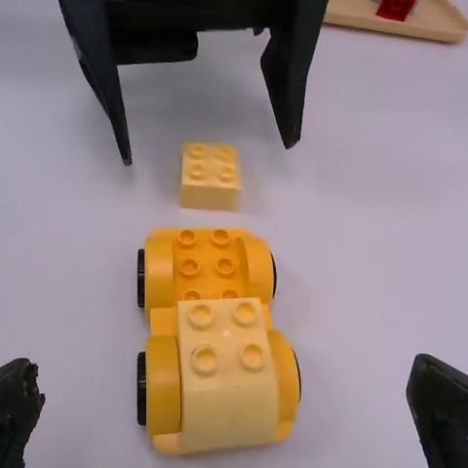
**Is the pale yellow block at column 229, row 382 within 12 mm of the gripper's line of approach? (Y/N)**
N.

**For the studded yellow block at column 212, row 168, what's the left/right correction for the gripper? Give it in millimeters.**
Left 6 mm.

**How far ahead of your fingertips is the studded yellow block at column 212, row 168, counting only the way the gripper faces? Give it in millimeters.**
About 141 mm.

